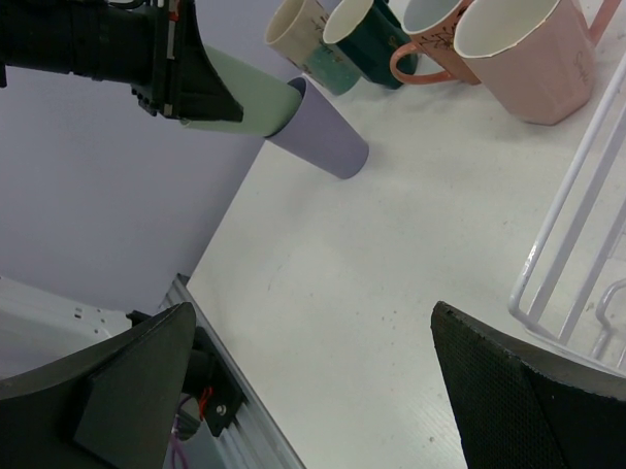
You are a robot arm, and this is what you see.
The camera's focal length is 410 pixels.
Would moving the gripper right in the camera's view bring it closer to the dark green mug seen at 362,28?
yes
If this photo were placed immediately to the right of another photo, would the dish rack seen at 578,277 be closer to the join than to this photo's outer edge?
no
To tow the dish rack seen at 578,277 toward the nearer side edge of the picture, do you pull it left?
no
